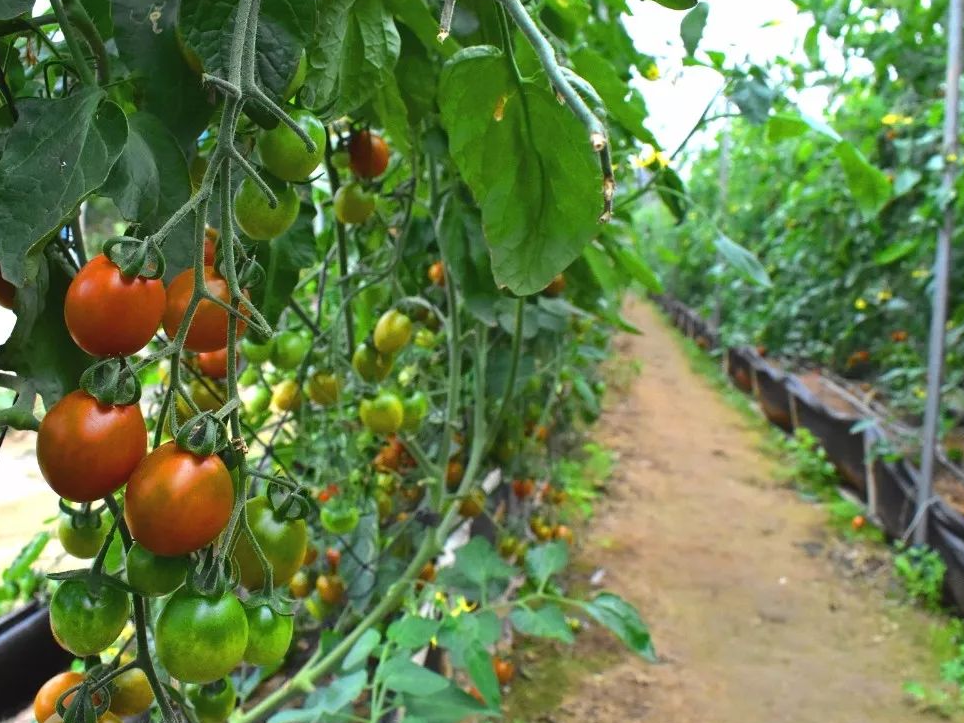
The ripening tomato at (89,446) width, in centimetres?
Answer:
3.7 centimeters
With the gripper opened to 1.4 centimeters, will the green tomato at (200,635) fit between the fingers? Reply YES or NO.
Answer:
NO
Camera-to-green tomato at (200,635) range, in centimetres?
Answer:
31.7 centimeters
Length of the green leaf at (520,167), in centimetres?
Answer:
9.9 centimeters
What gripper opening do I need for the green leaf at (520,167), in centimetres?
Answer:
5.2 centimeters
